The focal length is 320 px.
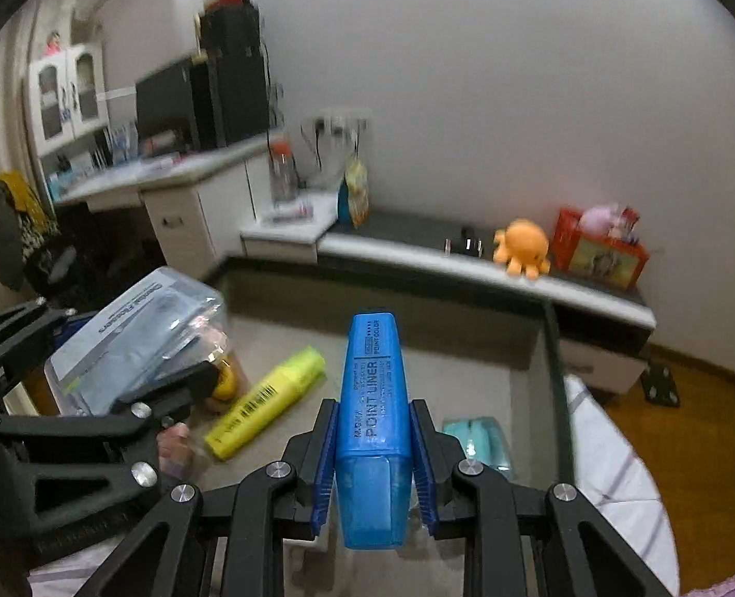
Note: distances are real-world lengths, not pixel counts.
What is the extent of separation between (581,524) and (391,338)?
10.0 cm

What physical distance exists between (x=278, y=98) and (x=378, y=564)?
1.406 meters

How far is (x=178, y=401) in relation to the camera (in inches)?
3.89

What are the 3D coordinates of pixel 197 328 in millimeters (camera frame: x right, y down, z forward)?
(-69, 11, 115)

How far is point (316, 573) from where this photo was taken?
0.119 m

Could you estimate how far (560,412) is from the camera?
0.150 metres

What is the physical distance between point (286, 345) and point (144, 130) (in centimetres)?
164.1

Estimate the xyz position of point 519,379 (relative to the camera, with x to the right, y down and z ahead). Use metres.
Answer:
(0.117, 0.060, 0.220)

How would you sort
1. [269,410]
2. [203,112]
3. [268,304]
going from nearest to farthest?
[269,410] < [268,304] < [203,112]

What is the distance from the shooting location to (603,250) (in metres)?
0.817

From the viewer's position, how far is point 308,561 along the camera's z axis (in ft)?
0.407

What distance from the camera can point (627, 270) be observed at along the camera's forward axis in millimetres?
811

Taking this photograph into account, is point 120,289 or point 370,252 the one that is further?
point 120,289

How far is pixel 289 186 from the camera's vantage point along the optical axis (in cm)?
119.6

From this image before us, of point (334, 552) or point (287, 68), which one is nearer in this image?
point (334, 552)

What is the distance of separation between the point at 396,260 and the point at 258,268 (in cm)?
69.9

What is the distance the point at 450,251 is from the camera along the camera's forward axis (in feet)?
3.131
